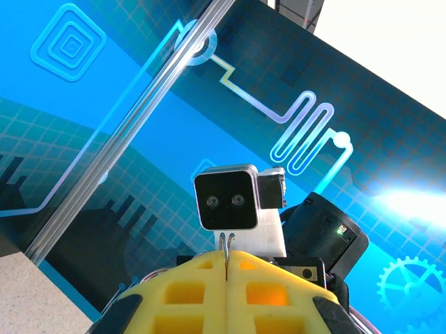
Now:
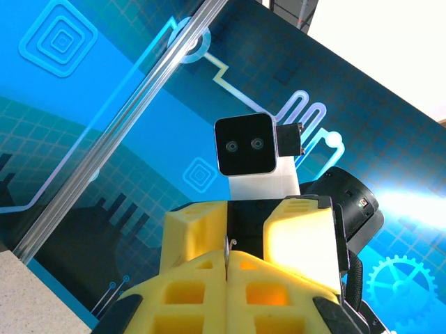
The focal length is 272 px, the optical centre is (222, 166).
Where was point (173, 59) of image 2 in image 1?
[179, 62]
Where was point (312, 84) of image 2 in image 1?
[319, 84]
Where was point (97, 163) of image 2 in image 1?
[105, 166]
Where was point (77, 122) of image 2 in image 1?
[86, 125]
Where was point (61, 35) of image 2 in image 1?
[71, 40]
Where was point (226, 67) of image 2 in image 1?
[233, 68]
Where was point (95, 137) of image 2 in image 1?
[104, 140]
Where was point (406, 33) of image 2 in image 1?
[414, 31]
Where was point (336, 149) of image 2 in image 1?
[344, 149]
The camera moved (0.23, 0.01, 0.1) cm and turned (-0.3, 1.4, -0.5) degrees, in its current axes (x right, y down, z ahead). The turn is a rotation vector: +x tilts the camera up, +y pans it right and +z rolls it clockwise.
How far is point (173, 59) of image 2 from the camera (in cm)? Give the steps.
Same point in image 1: (179, 62)
Lens distortion: small
With the camera's turn undone = (179, 62) rotated by (0.3, -1.4, 0.5) degrees = (173, 60)
Disparity in y = 60 - 59 = 1 px, too small to triangulate
Depth ~ 71.7 cm
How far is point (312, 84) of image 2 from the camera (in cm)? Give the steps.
Same point in image 1: (319, 84)
Lens distortion: small
With the camera's turn undone = (319, 84) rotated by (0.3, -1.4, 0.5) degrees = (312, 84)
Disparity in x = 312 - 312 = 0 px, too small to triangulate
Depth ~ 68.1 cm
